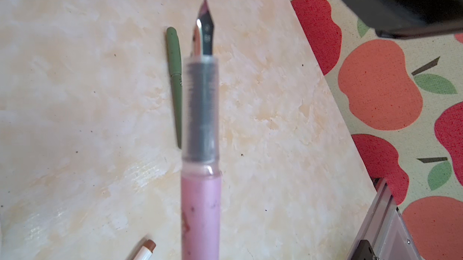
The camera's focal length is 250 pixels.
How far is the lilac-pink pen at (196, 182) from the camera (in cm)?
6.9
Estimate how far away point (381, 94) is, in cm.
54.2
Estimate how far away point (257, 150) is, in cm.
35.0
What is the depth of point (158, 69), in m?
0.288
